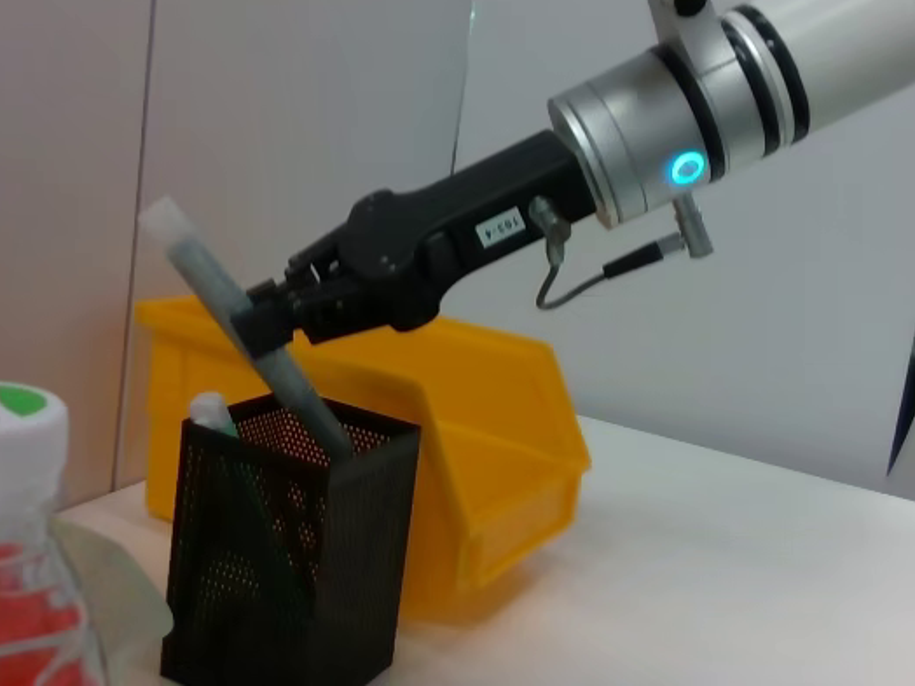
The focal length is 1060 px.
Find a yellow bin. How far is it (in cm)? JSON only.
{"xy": [507, 459], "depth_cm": 60.1}
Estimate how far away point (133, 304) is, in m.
0.599
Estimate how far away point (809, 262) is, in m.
0.853
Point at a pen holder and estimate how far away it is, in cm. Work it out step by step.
Position in the image: (288, 541)
Opposite edges: (174, 536), (403, 556)
Size in the image = √((403 − 174)² + (556 − 536)²) = 230 px
True size ≈ 9.5 cm
Distance = focal length × true size ÷ size in the image = 1060 × 9.5 ÷ 230 = 43.8 cm
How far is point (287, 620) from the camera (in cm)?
40.6
